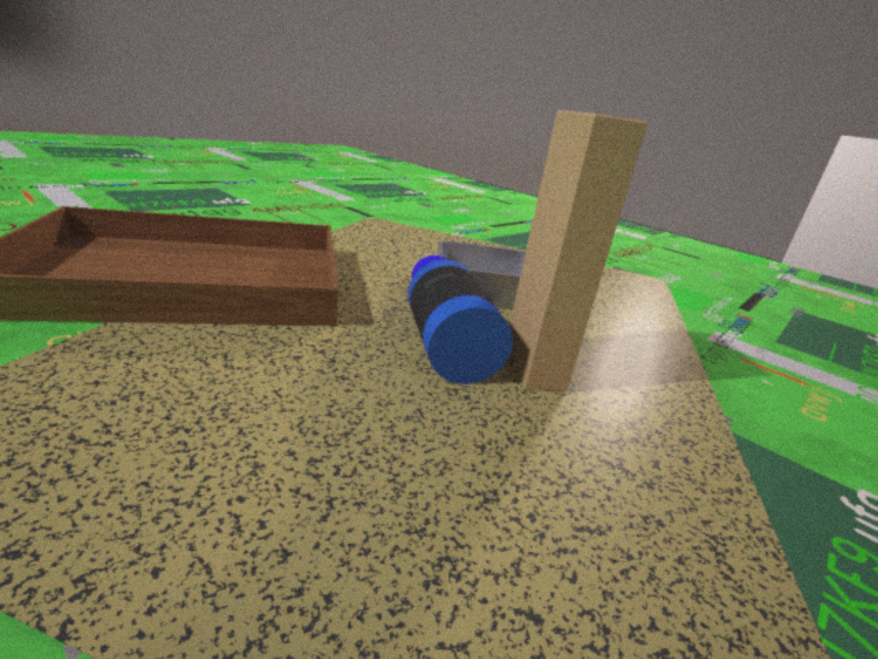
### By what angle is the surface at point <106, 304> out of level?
90 deg

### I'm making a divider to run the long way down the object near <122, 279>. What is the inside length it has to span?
19 cm

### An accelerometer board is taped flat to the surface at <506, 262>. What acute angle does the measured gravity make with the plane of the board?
0 deg

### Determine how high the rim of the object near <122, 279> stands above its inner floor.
2 cm

